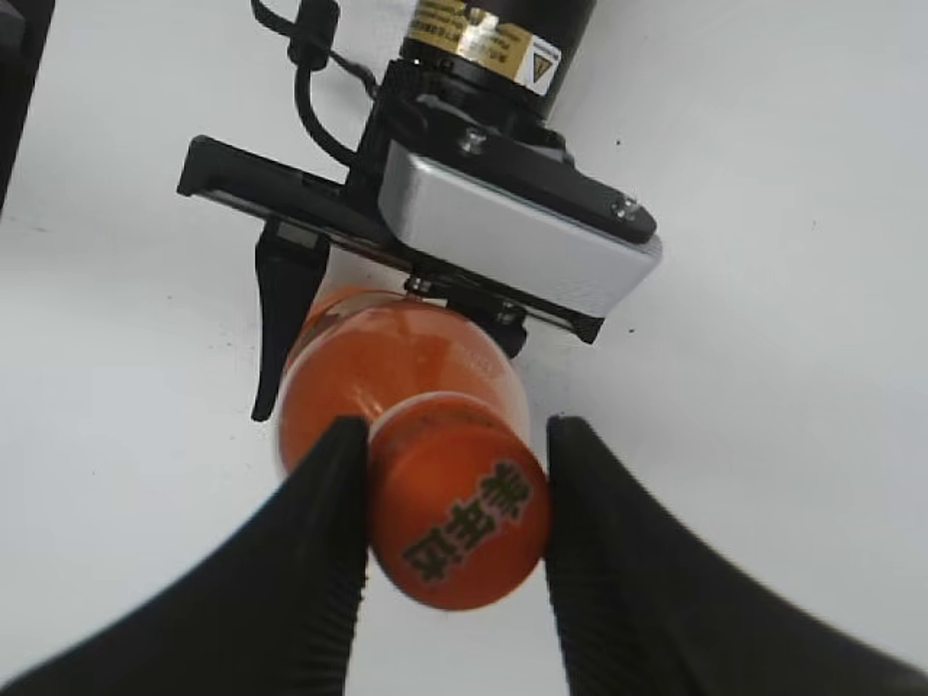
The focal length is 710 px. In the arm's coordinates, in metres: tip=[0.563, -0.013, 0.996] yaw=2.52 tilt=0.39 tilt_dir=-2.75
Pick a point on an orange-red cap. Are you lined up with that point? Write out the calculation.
Orange-red cap: pixel (463, 522)
Going straight down, the gripper lands at: (460, 471)
Gap right in the image ≈ -0.003 m
Gap up in the image ≈ -0.002 m
Image right, in the arm's axes = (cos(yaw), sin(yaw)) = (cos(2.52), sin(2.52)) = (-0.813, 0.582)
Image up, in the arm's axes = (-sin(yaw), cos(yaw)) = (-0.582, -0.813)
Move = gap right × image right + gap up × image up = -0.003 × (-0.813, 0.582) + (-0.002) × (-0.582, -0.813) = (0.004, 0.000) m
Target = tip + move = (0.563, -0.013) + (0.004, 0.000) = (0.567, -0.013) m
Length of the move = √(0.004² + 0.000²) = 0.004 m
Lined up (within 0.02 m)? 0.004 < 0.02, so yes
